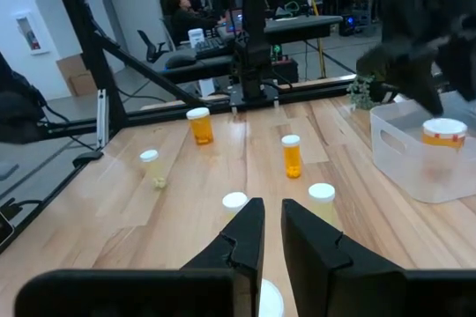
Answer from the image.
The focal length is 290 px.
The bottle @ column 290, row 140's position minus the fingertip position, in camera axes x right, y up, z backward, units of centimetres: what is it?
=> [4.6, 4.6, -29.7]
